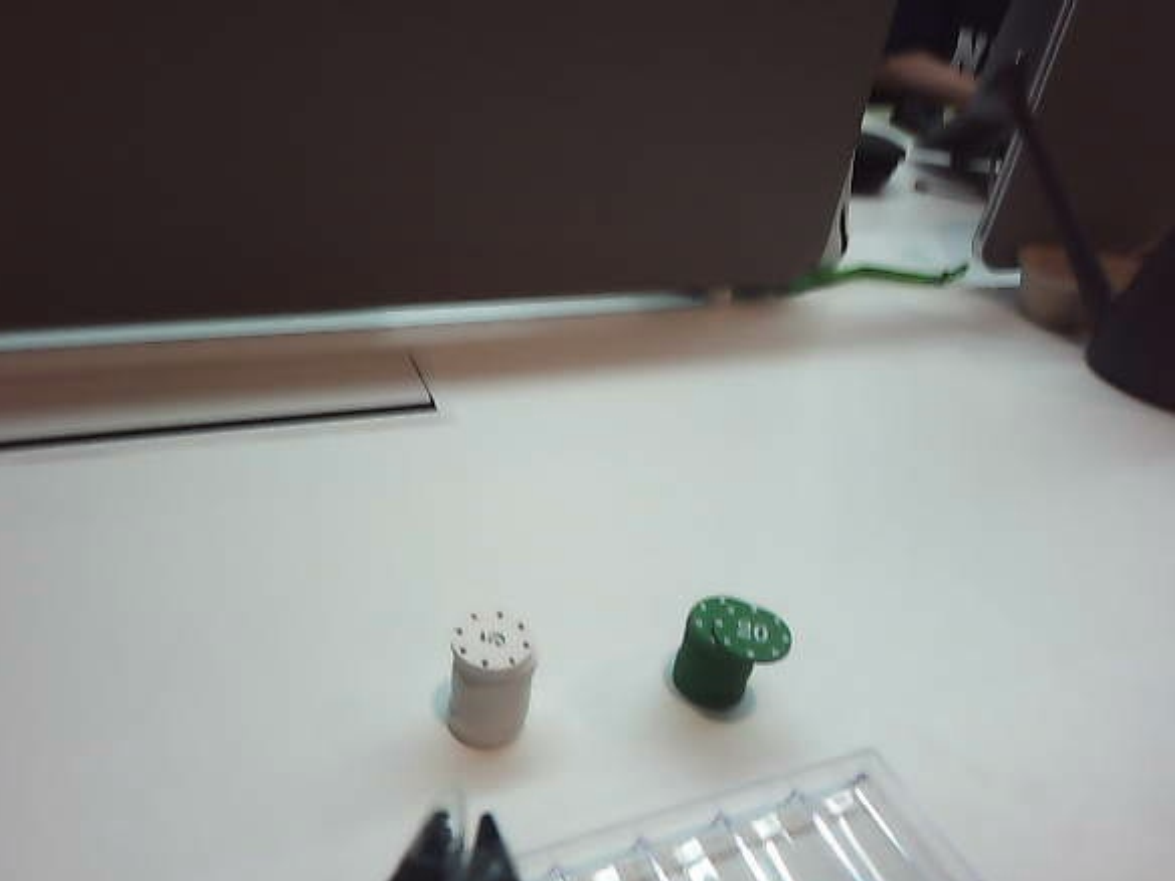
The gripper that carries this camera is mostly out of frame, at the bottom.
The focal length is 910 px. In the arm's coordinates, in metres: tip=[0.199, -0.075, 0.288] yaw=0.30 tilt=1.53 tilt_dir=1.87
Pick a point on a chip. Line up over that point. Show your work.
Chip: pixel (751, 630)
Spot straight below the gripper: below the picture
Gap right in the picture ≈ 0.117 m
Gap up in the picture ≈ 0.285 m
Picture right, in the arm's axes = (cos(yaw), sin(yaw)) = (cos(0.30), sin(0.30)) = (0.955, 0.296)
Picture up, in the arm's axes = (-sin(yaw), cos(yaw)) = (-0.296, 0.955)
Move = gap right × picture right + gap up × picture up = 0.117 × (0.955, 0.296) + 0.285 × (-0.296, 0.955) = (0.027, 0.307) m
Goal = tip + move = (0.199, -0.075) + (0.027, 0.307) = (0.226, 0.232) m
Length of the move = √(0.027² + 0.307²) = 0.308 m
Lined up before moving (within 0.02 m)? 0.308 ≥ 0.02, so no
